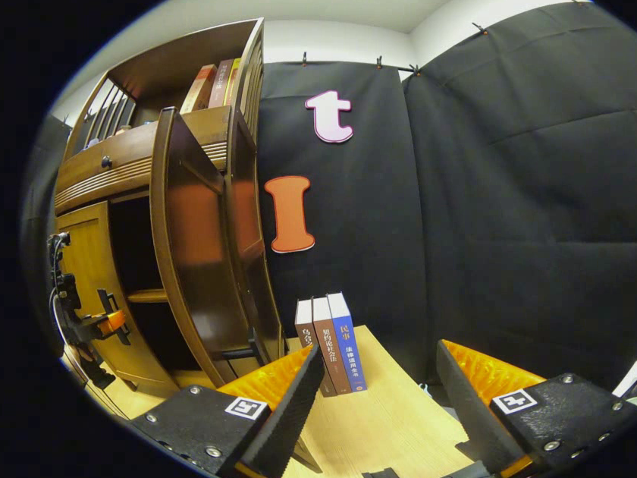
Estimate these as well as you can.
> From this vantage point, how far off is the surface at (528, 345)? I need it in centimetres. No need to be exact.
Around 48 cm
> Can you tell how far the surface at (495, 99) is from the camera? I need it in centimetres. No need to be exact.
Around 53 cm
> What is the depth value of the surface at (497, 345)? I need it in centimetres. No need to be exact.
Around 61 cm
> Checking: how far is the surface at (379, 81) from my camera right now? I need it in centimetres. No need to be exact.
Around 101 cm
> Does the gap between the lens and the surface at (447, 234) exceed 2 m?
No
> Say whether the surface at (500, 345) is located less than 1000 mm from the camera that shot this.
Yes
